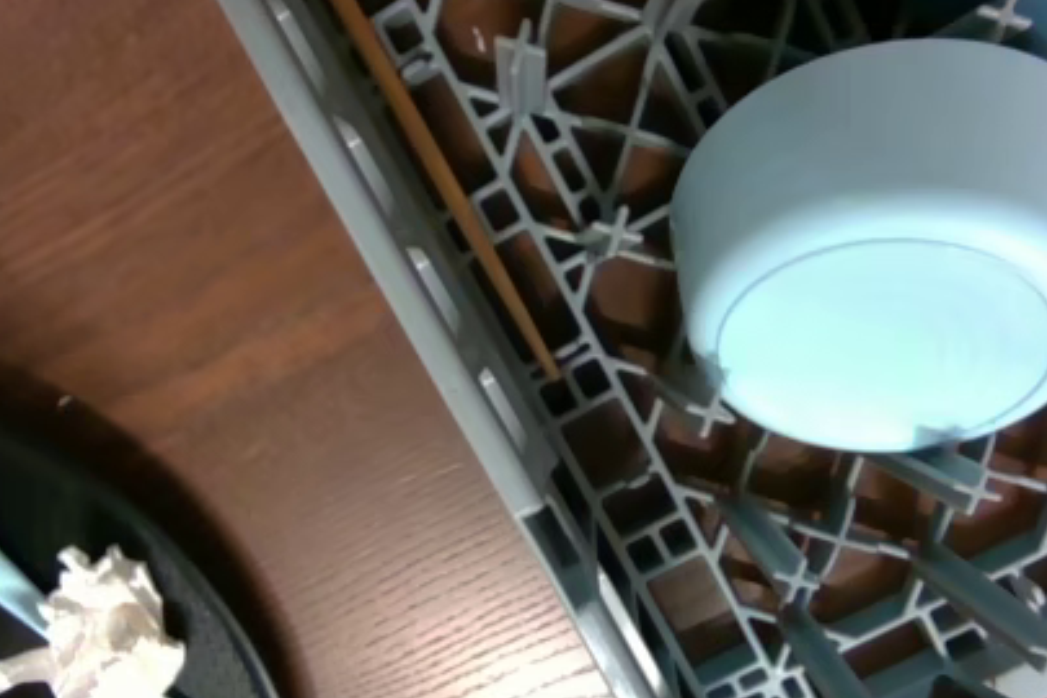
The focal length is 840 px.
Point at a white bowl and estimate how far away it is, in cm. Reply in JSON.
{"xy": [903, 197], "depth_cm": 18.3}
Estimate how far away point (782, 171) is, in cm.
19.9
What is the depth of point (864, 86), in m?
0.19
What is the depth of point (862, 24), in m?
0.27
